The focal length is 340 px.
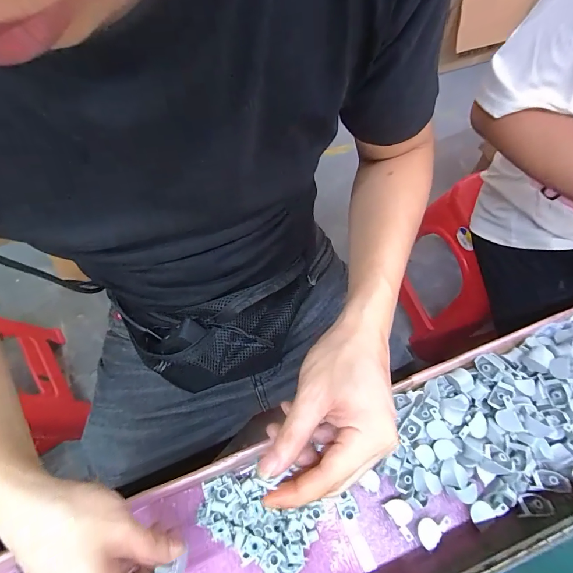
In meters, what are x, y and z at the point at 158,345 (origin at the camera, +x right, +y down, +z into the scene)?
(-0.148, 0.068, 0.392)

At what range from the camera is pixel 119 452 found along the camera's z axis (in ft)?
1.470

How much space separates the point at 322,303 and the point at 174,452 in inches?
11.55

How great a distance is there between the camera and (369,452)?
8.22 inches

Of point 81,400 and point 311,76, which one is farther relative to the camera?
point 81,400

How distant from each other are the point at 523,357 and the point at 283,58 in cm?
38.7

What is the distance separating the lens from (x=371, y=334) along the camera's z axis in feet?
0.861

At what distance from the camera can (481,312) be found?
2.393ft

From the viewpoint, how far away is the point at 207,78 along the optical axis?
181mm

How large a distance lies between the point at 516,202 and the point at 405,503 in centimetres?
48.0

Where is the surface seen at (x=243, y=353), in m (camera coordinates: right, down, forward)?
(-0.052, 0.082, 0.410)

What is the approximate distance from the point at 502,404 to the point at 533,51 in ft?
1.230

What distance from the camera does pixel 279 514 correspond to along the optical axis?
13.32 inches

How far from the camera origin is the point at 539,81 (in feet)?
1.214

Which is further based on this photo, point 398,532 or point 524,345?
point 524,345

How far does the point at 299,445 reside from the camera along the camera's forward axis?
23.5 cm

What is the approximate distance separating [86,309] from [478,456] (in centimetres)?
121.4

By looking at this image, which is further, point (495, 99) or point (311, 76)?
point (495, 99)

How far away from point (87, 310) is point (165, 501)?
98.9 cm

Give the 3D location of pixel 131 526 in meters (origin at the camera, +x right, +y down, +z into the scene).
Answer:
(-0.116, 0.179, 0.251)

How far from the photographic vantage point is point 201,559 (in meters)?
0.344

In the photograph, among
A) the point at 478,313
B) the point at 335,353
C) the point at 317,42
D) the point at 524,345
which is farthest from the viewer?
the point at 478,313

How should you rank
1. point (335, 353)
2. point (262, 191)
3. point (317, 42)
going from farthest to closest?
point (262, 191) → point (335, 353) → point (317, 42)
